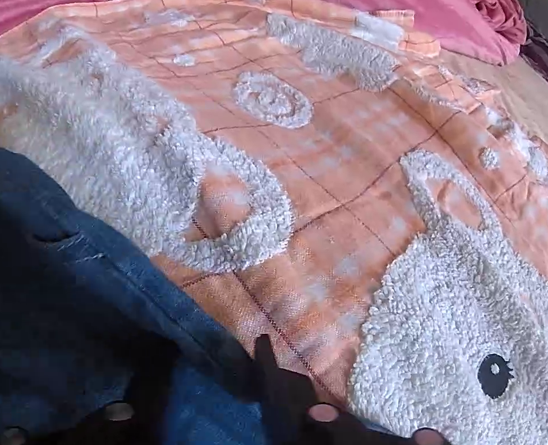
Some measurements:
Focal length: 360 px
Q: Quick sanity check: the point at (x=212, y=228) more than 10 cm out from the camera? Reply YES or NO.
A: YES
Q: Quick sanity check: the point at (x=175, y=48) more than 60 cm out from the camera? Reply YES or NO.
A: NO
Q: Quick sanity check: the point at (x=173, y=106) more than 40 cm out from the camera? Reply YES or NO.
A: NO
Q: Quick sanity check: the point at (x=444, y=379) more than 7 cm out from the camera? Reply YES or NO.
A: YES
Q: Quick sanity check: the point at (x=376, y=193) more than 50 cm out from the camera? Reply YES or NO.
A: NO
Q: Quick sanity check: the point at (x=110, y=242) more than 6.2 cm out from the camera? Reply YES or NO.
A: YES
